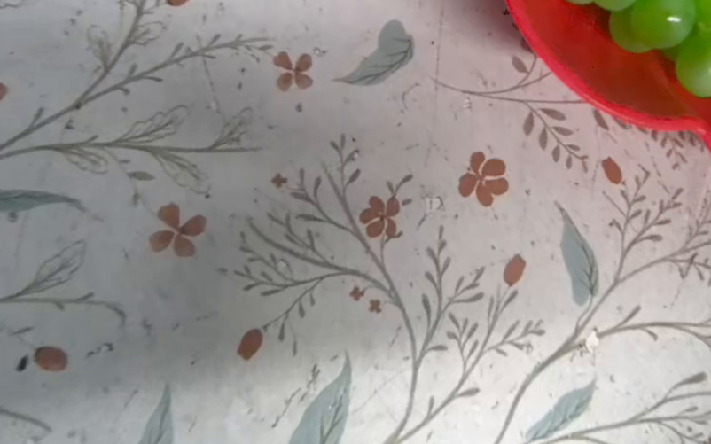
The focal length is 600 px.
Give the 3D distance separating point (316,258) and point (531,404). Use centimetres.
8.1 centimetres or so.
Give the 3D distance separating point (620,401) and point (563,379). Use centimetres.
2.2 centimetres or so.
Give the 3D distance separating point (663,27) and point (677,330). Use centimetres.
9.9 centimetres or so.
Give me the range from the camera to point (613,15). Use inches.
Roughly 7.0 inches.
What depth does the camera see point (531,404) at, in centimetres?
It's roughly 19.1 centimetres from the lens.
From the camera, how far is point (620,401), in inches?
Maybe 7.7 inches.
